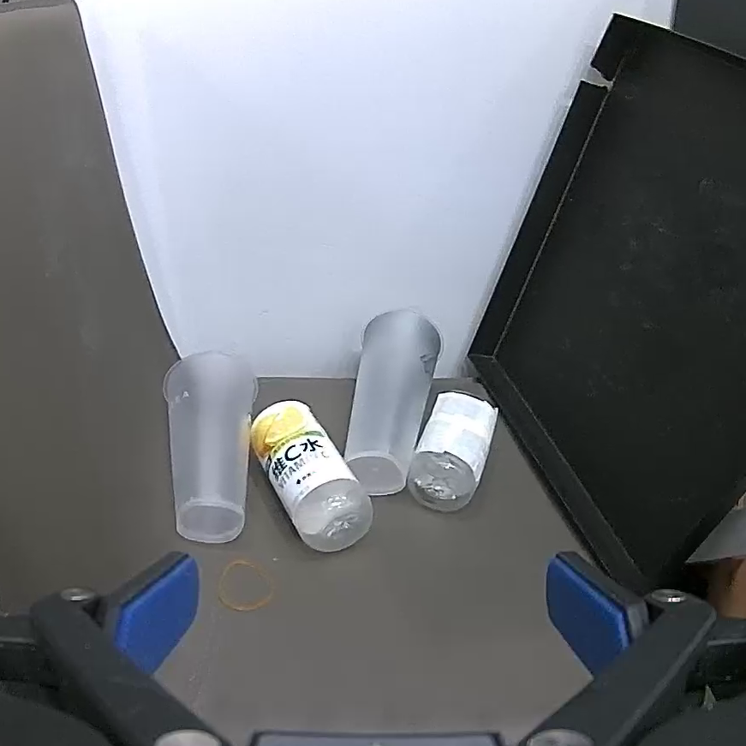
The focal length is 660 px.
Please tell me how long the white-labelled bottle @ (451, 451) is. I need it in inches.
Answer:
It measures roughly 4.1 in.
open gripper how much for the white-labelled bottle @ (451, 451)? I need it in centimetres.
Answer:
I'd put it at 5.8 cm.
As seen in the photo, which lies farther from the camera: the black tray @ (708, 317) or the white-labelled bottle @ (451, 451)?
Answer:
That's the white-labelled bottle.
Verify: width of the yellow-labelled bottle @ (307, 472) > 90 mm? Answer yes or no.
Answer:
no
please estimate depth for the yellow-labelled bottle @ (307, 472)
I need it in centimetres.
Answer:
48.8 cm from the camera.
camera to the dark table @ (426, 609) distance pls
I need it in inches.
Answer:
Around 18.6 in.
